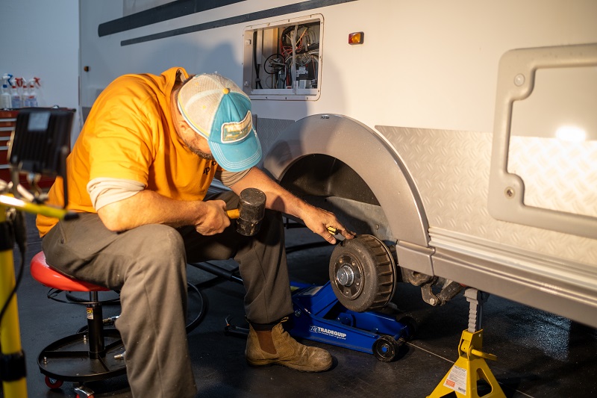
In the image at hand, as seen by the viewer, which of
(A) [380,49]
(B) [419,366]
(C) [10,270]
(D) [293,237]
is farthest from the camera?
(D) [293,237]

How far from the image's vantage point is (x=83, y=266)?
1.97 m

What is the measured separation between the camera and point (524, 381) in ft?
7.94

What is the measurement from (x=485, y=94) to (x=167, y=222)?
1107mm

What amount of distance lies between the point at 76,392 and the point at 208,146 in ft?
3.41

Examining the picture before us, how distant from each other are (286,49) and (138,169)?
3.63 feet

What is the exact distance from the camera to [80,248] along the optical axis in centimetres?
194

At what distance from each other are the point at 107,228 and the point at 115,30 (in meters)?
2.62

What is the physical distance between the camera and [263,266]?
238cm

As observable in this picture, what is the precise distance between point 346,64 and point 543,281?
3.56 feet

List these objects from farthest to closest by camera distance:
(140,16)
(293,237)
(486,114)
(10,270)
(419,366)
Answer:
(293,237), (140,16), (419,366), (486,114), (10,270)

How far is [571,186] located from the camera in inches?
61.9

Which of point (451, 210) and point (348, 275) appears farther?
point (348, 275)

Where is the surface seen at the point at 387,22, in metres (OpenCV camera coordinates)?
(0.32, -0.64, 2.07)

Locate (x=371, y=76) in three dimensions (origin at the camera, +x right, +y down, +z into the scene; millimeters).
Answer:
(271, -456, 2145)

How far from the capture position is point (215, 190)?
3188 mm

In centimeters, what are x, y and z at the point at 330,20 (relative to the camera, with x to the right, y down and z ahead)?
(13, -71, 230)

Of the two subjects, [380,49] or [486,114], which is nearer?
[486,114]

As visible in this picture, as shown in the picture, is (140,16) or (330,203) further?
(140,16)

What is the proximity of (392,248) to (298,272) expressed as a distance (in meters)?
1.72

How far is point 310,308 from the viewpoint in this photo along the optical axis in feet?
9.08

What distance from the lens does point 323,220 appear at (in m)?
2.30

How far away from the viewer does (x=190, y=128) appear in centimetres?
199
